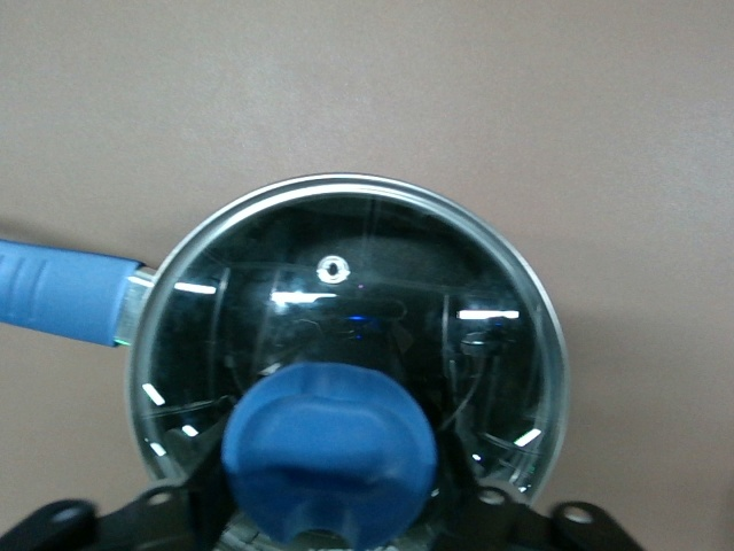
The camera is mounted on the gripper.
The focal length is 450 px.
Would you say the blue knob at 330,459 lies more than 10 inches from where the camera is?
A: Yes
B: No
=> B
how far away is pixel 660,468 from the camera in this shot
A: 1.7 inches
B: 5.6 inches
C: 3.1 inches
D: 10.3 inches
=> D
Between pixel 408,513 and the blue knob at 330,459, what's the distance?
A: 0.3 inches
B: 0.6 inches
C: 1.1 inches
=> C
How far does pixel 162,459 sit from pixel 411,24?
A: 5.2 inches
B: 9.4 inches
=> B
